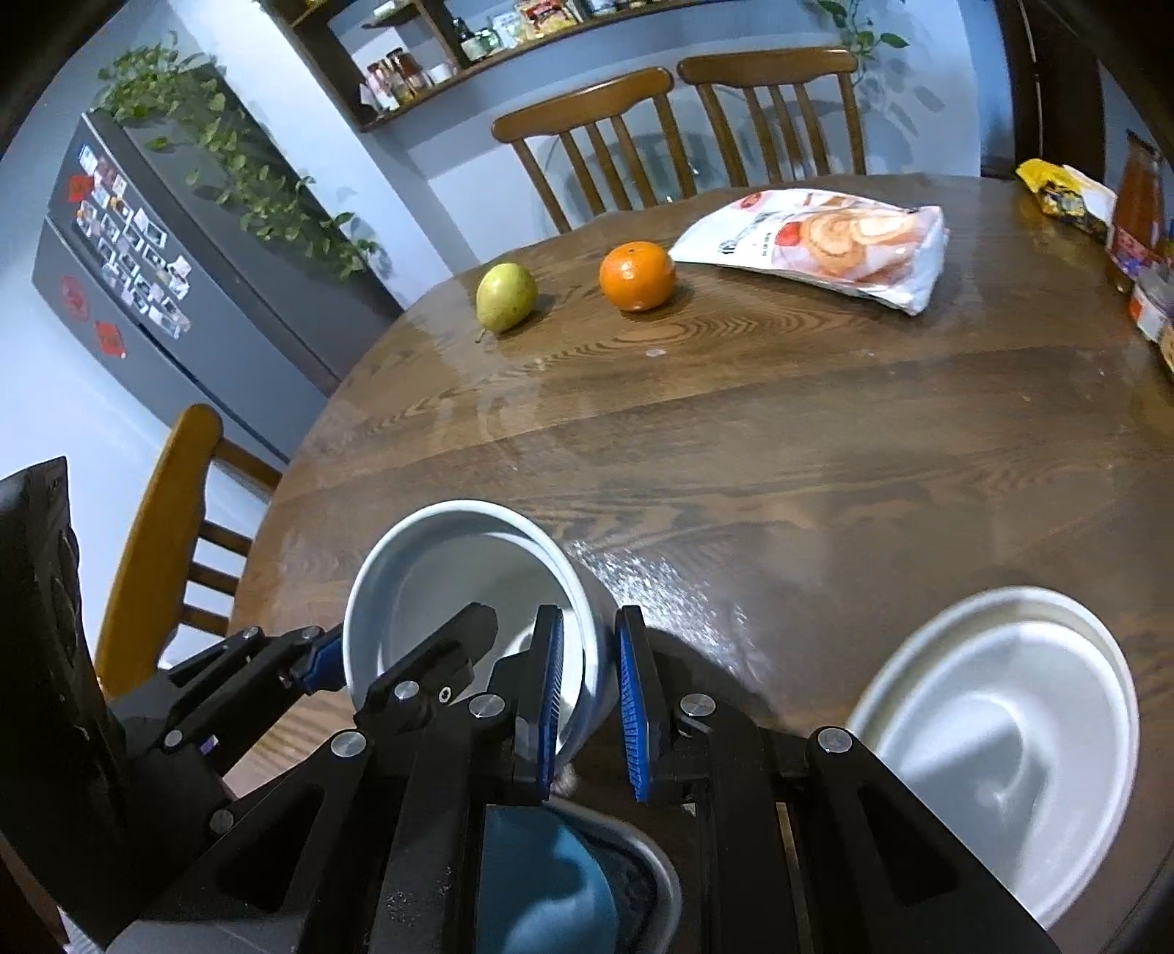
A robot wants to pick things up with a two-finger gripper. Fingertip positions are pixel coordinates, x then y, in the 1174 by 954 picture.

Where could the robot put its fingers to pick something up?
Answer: [[591, 306], [692, 268]]

